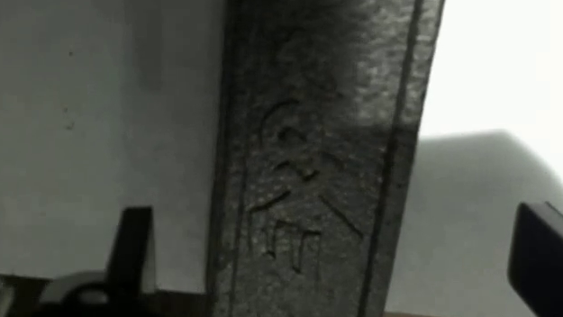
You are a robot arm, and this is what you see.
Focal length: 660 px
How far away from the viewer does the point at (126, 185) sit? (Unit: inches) Its depth is about 8.0 inches.
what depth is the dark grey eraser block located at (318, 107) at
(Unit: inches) Estimated at 7.2 inches.
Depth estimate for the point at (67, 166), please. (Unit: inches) Looks like 8.0 inches.
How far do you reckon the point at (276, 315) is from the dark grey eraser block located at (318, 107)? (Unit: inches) 2.6 inches
